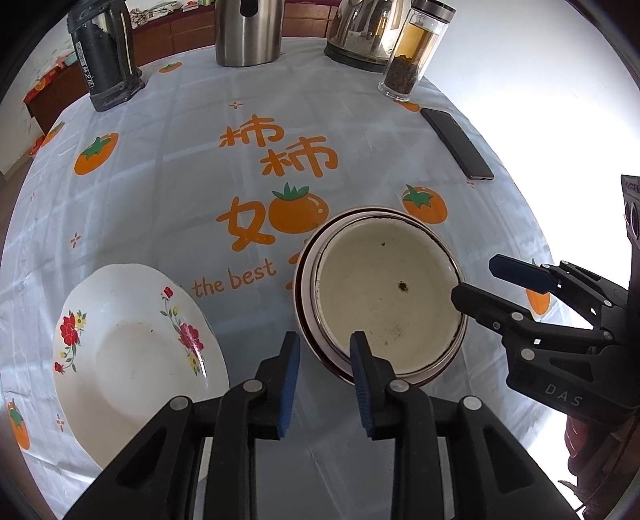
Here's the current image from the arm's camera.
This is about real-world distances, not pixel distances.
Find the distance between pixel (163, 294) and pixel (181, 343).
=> 0.037 metres
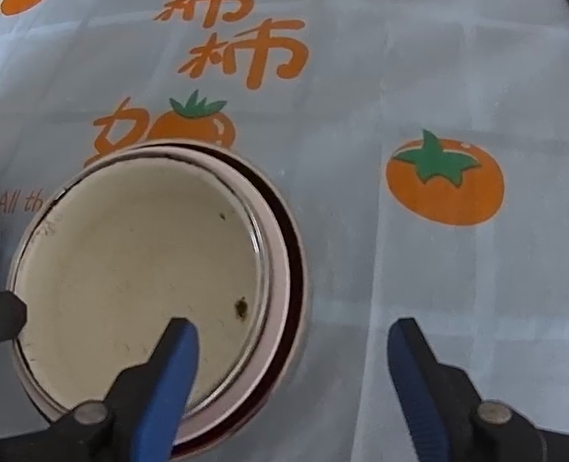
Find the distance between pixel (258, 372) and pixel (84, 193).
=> 0.101 metres
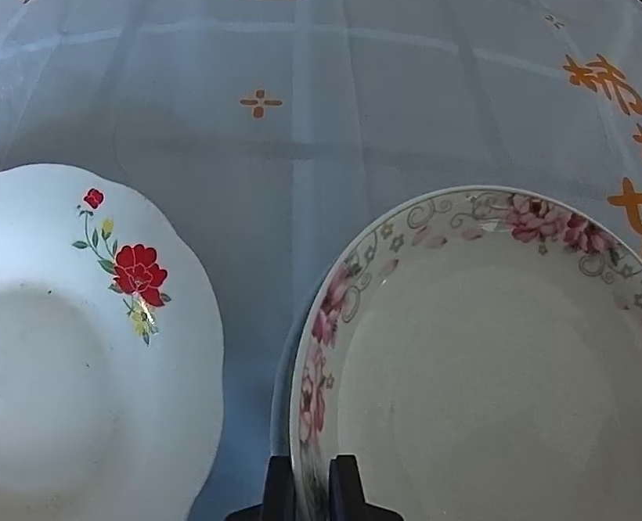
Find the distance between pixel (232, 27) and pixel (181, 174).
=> 0.123 metres
